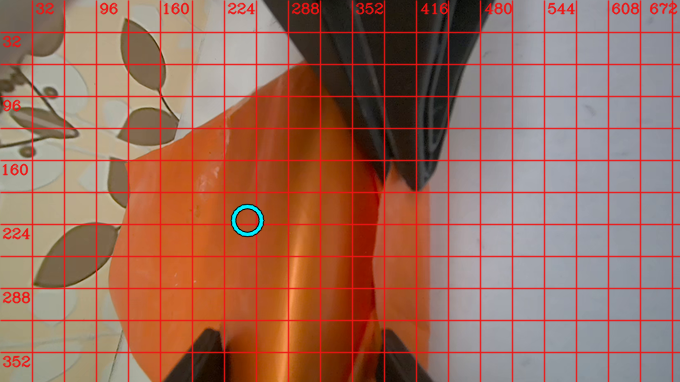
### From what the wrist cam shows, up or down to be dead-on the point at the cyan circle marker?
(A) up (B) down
A

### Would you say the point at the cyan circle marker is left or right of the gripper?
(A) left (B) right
A

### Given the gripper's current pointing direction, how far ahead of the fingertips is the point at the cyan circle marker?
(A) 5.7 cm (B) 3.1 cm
B

